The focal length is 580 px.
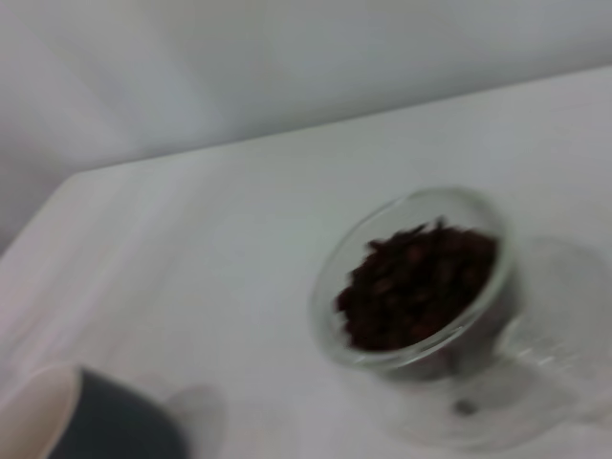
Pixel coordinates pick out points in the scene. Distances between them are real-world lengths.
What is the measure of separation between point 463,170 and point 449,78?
9.8cm

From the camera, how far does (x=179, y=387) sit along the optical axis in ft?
1.299

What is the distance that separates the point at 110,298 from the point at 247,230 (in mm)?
158

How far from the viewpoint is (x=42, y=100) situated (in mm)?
704

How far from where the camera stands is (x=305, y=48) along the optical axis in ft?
1.542

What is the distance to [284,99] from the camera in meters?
0.533

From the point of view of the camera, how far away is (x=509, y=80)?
0.413 metres

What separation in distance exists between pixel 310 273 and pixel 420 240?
0.148m

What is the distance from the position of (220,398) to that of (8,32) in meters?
0.475

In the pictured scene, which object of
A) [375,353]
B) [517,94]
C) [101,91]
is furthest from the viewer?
[101,91]

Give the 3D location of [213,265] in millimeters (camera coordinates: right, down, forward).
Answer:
(-80, 28, 470)

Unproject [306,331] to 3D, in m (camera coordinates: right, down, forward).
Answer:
(-0.004, 0.063, 0.360)

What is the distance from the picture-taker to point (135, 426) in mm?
306

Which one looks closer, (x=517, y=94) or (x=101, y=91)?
(x=517, y=94)

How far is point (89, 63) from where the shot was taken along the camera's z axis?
23.87 inches

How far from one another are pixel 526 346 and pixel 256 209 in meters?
0.273

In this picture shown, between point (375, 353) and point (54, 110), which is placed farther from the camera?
point (54, 110)

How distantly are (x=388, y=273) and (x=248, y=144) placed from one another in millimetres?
355

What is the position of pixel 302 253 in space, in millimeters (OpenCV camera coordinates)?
(-7, 16, 412)

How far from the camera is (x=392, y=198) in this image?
0.394 metres

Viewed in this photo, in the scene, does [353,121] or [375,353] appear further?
[353,121]

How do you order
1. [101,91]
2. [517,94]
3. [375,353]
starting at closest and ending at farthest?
[375,353] → [517,94] → [101,91]

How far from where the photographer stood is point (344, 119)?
51.8 cm
